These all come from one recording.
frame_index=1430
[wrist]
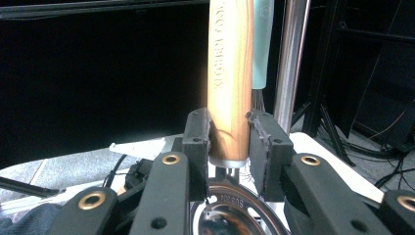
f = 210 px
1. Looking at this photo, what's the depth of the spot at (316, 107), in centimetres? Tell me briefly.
I'd estimate 147.1 centimeters.
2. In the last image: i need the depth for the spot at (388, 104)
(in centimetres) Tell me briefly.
Looks like 131.3 centimeters.
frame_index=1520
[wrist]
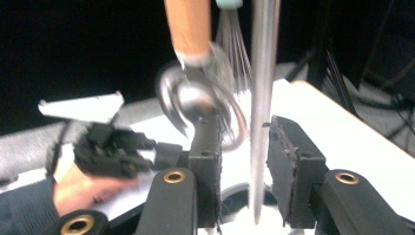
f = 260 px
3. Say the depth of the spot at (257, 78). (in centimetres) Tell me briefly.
I'd estimate 19.6 centimeters.
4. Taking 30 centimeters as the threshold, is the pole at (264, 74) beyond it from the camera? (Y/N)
N
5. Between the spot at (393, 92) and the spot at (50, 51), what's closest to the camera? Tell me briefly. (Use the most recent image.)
The nearer one is the spot at (50, 51).
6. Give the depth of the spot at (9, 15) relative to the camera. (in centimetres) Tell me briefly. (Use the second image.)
Close to 95.9 centimeters.
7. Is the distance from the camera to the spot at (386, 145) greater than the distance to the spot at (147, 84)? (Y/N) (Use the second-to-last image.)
Y
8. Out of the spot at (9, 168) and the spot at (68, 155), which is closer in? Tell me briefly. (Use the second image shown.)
The spot at (68, 155) is closer to the camera.
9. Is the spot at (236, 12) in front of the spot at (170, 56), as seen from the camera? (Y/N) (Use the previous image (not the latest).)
Y
